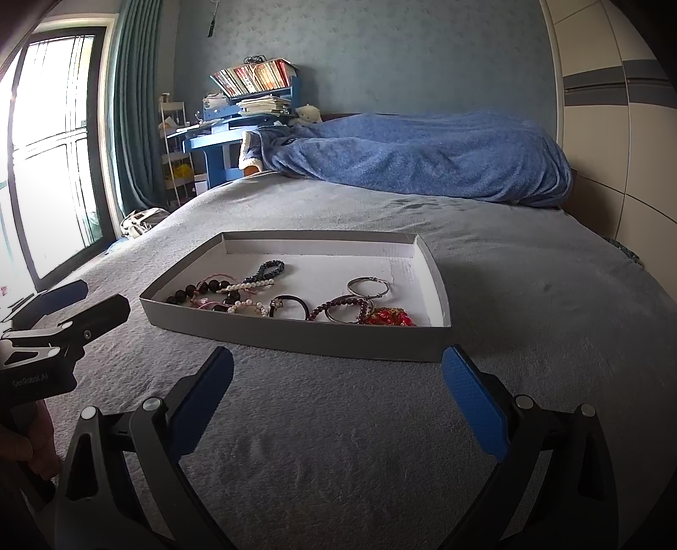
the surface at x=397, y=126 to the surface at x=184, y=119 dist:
1872 millimeters
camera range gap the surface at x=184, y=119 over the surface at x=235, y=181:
855 millimeters
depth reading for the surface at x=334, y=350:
197 millimeters
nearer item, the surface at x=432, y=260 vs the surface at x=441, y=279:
the surface at x=441, y=279
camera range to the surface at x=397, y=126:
1019 millimeters
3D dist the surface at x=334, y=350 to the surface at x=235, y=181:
824 millimeters
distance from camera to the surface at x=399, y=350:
188 millimeters
